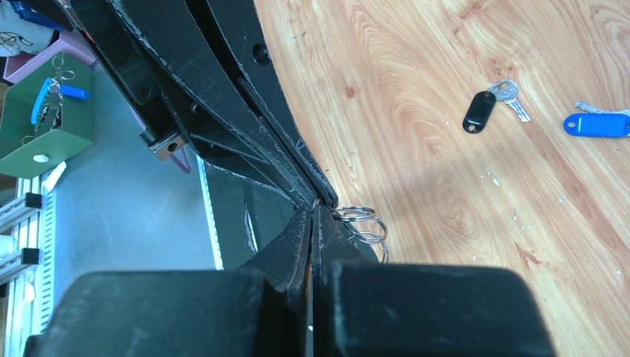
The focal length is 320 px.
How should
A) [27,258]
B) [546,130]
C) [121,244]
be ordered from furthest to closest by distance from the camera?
[27,258]
[121,244]
[546,130]

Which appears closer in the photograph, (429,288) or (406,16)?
(429,288)

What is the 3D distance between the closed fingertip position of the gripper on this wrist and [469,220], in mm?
235

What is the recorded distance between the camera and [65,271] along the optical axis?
0.54 meters

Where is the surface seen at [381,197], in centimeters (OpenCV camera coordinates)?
(7.8, 2.3, 35.8)

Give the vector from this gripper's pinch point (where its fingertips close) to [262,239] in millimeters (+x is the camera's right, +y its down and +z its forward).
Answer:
(-56, 60, 252)

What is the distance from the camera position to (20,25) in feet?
1.86

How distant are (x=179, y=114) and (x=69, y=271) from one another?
1.805 feet

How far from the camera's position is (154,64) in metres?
0.13

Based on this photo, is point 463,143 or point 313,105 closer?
point 463,143

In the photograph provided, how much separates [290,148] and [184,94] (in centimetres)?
5.5

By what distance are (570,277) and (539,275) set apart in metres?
0.02

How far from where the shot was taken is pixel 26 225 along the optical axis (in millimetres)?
619

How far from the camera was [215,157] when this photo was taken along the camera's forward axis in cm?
17.9

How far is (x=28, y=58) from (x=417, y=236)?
2.742ft

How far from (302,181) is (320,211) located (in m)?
0.02

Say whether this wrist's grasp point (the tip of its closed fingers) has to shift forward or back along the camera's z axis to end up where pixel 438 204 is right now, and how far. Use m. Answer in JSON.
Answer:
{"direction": "forward", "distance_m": 0.182}

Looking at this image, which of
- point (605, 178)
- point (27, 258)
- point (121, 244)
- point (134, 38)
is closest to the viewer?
point (134, 38)

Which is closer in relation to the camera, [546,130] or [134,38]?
[134,38]

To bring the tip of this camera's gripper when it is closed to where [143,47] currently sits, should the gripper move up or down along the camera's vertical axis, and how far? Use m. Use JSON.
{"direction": "up", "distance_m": 0.067}

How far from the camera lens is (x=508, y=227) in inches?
11.84

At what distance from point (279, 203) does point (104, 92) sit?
48.0 centimetres

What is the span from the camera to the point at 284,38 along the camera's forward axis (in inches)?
18.94

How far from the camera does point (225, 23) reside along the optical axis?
12.4cm

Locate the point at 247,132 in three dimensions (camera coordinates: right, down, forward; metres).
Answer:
(-0.028, -0.019, 0.136)

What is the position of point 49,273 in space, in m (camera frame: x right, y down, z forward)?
(-0.460, 0.169, 0.553)

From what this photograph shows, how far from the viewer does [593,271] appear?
268mm
